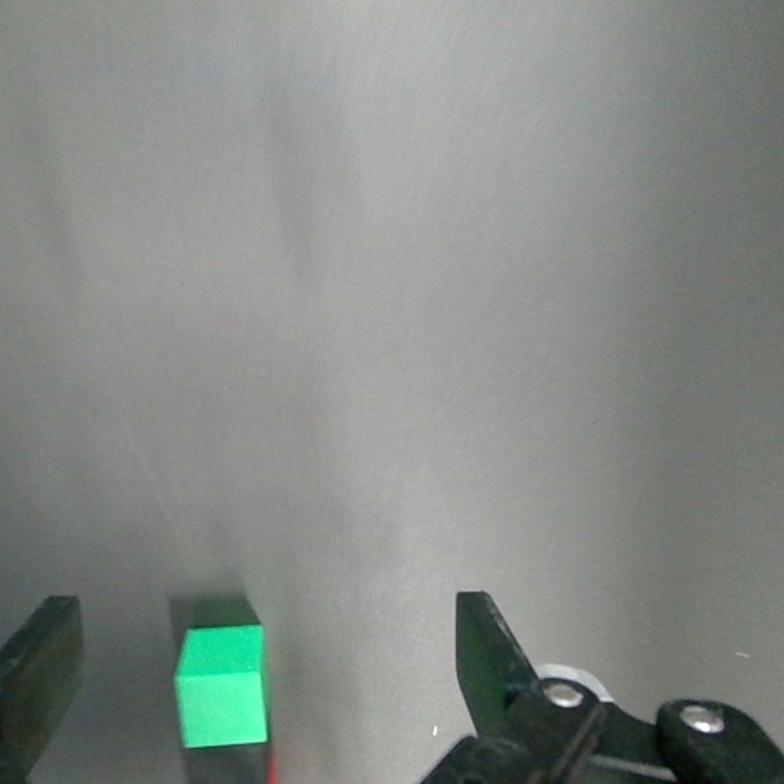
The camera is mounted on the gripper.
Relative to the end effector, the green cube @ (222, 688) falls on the left.
